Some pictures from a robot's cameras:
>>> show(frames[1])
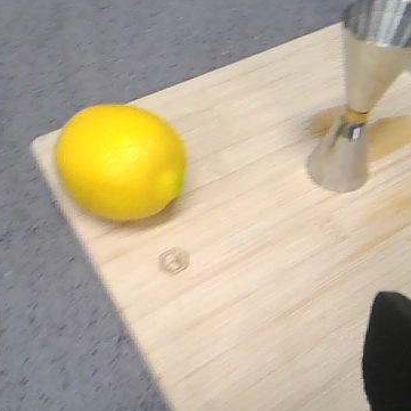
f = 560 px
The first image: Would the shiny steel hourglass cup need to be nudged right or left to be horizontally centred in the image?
Left
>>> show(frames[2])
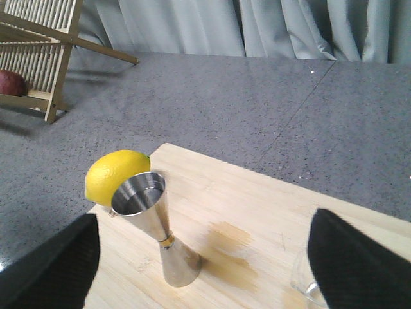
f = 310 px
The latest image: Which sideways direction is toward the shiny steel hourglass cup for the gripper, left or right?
Left
